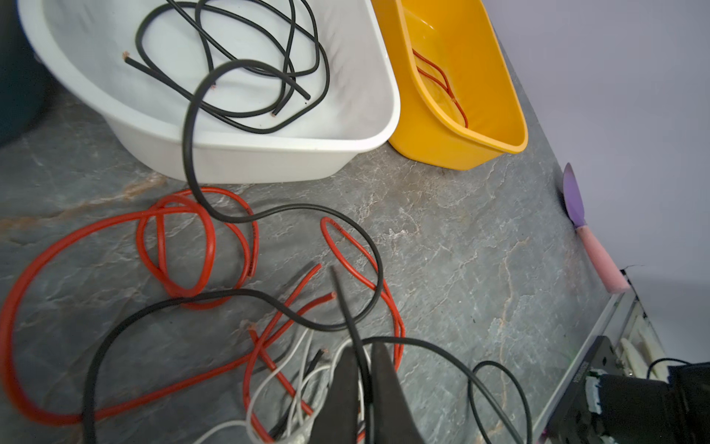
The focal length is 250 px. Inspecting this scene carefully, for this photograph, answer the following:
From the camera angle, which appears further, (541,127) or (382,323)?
(541,127)

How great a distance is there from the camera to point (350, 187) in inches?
8.15

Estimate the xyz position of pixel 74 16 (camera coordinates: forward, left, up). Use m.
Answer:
(0.103, 0.118, 0.078)

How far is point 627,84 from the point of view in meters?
0.43

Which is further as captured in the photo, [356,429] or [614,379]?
[614,379]

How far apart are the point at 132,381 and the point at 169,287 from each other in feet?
0.13

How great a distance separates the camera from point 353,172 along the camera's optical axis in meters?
0.21

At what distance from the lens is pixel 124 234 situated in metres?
0.13

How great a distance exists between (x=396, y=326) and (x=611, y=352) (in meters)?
0.36

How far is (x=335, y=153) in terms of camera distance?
0.471 feet

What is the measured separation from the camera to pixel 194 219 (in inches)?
5.66

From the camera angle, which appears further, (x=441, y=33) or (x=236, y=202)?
(x=441, y=33)

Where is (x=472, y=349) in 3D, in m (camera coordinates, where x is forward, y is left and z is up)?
(0.221, -0.099, -0.109)

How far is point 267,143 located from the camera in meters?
0.11

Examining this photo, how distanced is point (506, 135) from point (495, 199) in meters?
0.08

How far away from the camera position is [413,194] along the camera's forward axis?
0.796 feet

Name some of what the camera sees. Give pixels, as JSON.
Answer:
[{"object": "single black strand", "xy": [344, 309]}]

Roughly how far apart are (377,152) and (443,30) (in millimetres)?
239
